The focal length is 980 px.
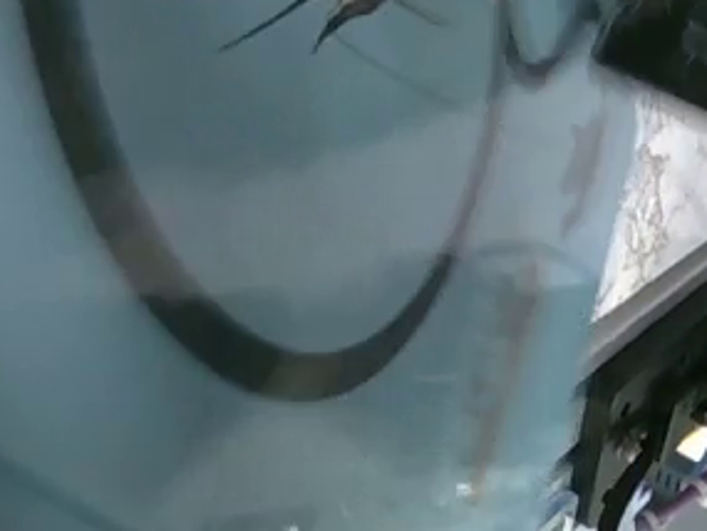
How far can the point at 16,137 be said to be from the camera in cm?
12.7

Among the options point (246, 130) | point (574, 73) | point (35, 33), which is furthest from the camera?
point (574, 73)

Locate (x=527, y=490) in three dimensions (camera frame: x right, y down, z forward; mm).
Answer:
(55, 70, 300)

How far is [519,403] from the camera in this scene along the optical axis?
0.898 feet

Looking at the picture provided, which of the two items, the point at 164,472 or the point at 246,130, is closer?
the point at 164,472

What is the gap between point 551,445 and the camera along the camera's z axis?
30.4cm

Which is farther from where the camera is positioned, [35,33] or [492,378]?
[492,378]

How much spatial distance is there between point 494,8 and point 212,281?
0.261ft

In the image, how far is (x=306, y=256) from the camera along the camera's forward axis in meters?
0.179

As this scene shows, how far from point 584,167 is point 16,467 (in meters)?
0.158

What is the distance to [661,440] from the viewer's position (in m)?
0.340

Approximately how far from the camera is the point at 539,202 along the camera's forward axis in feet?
0.779

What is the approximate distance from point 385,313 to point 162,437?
8.7 centimetres

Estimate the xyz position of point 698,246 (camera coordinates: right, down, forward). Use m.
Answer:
(0.125, -0.007, 0.340)

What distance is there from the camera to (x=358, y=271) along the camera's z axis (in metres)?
0.193

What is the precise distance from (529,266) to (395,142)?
75 millimetres

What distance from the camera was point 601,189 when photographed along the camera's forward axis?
10.33 inches

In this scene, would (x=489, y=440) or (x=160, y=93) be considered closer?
(x=160, y=93)

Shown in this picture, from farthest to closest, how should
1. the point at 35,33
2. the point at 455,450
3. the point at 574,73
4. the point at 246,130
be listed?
the point at 455,450 > the point at 574,73 > the point at 246,130 > the point at 35,33

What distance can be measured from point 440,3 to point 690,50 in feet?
0.160

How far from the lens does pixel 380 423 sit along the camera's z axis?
22.0 cm

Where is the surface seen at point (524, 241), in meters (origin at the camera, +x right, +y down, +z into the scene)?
(0.043, -0.006, 0.240)

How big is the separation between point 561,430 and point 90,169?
0.676ft
